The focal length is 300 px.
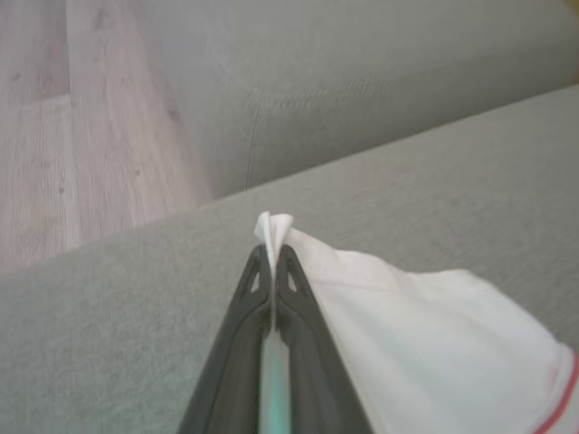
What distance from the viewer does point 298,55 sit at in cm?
29.8

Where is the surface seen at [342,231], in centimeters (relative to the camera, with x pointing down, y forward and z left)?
(0.8, 16.7, -2.9)

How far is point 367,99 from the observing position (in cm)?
31.1

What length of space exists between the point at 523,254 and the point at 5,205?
82.2 centimetres

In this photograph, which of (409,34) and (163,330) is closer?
(163,330)

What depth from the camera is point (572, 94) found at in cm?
28.5

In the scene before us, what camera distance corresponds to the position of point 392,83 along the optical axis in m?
0.316

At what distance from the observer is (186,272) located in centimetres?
15.2

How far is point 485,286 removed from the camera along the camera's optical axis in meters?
0.149

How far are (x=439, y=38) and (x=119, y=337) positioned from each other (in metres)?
0.407

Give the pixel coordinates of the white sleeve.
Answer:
(416, 337)

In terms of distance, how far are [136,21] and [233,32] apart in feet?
2.882

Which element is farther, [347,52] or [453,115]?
[453,115]

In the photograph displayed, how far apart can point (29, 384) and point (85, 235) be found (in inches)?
20.16

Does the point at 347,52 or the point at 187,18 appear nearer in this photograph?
the point at 347,52

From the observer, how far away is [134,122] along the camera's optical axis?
0.708 metres

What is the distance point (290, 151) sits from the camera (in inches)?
12.12

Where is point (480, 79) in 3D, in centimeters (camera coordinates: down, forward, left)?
(-16.2, 35.7, -22.4)
